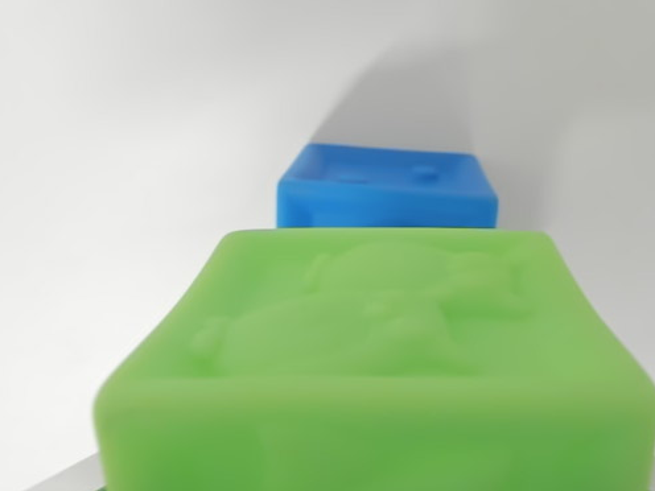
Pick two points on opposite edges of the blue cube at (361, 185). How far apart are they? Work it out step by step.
Real size ~ 5.4 cm
Edges: (279, 185), (490, 186)
Apparent size = sqrt((490 - 279)**2 + (186 - 185)**2) = 211 px
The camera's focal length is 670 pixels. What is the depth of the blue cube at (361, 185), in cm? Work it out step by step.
Depth = focal length * real size / apparent size = 670 * 5.4 / 211 = 17.1 cm
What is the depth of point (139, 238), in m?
0.22
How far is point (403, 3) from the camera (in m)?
0.20
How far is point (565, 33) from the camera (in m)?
0.20
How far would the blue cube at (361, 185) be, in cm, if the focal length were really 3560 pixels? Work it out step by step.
Depth = focal length * real size / apparent size = 3560 * 5.4 / 211 = 91.1 cm
